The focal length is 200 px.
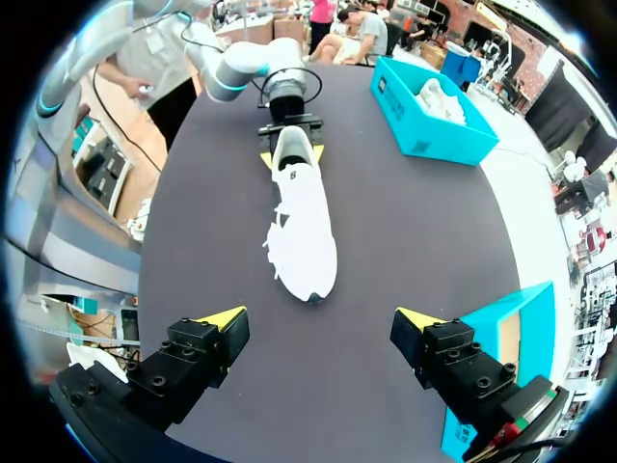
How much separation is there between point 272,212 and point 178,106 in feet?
2.998

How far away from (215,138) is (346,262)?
18.23 inches

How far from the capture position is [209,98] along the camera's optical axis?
519 mm

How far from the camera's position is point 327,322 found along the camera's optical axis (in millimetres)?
320

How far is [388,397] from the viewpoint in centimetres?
27.3

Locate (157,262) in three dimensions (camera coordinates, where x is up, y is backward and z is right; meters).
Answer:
(-0.054, -0.324, -0.348)

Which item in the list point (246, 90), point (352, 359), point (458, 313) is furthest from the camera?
point (246, 90)

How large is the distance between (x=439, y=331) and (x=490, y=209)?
582 millimetres

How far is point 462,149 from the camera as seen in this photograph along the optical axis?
0.427 metres

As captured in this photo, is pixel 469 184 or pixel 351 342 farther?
pixel 469 184

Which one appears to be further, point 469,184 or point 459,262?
point 469,184

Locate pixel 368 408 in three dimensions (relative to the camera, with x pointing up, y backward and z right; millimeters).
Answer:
(-311, -265, 85)

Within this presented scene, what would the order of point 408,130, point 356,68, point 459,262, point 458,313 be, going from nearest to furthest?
point 458,313 → point 459,262 → point 408,130 → point 356,68

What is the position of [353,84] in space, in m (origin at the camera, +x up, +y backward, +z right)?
(0.558, -0.583, 0.114)

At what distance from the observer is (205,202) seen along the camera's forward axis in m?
0.380

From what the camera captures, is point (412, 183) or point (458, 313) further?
point (412, 183)

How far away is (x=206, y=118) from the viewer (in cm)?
47.8

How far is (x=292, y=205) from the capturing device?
29.6 cm

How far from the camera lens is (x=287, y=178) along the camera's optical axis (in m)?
0.303

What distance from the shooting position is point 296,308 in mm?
325

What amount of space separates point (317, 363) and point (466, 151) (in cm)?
63.1

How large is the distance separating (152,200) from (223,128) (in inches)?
10.69

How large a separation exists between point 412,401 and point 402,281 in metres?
0.254
